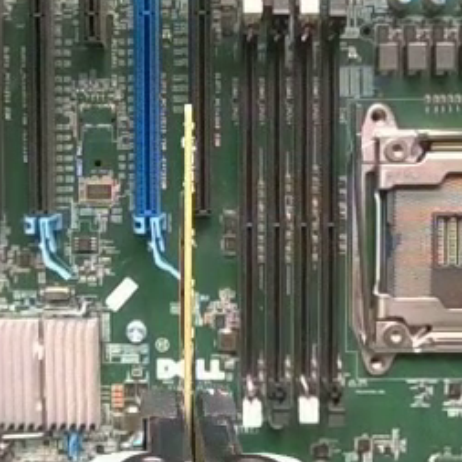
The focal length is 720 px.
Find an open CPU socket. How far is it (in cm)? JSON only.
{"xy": [455, 223], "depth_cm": 27.1}
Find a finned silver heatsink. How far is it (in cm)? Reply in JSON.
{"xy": [42, 373], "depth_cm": 27.6}
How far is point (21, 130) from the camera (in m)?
0.279
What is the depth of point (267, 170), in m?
0.274
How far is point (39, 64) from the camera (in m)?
0.271
